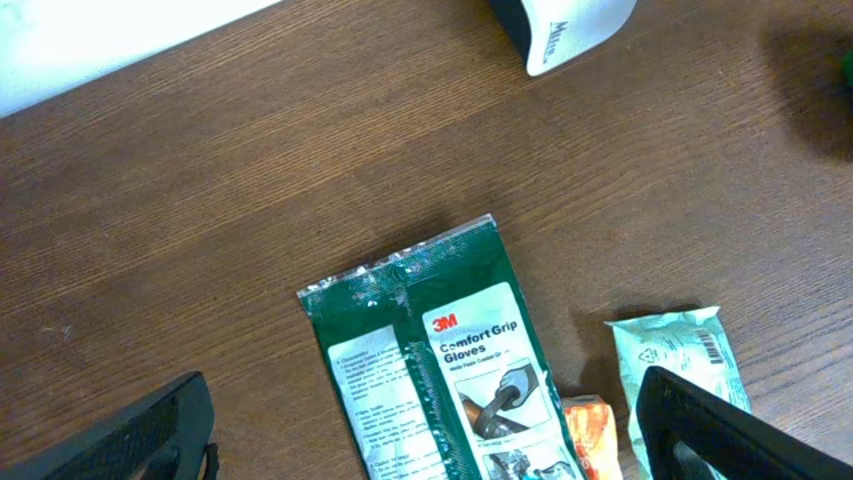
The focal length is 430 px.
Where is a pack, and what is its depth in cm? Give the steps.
Location: (440, 372)
Opposite edges: (346, 416), (538, 345)
Apparent span = √((538 − 346)² + (416 − 345)²) = 205 px
Actual span ≈ 13.3 cm
Depth = focal length × actual span ÷ apparent span = 430 × 13.3 ÷ 205 = 27.9 cm
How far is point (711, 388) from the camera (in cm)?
26.8
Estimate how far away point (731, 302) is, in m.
0.305
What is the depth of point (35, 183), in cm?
31.6
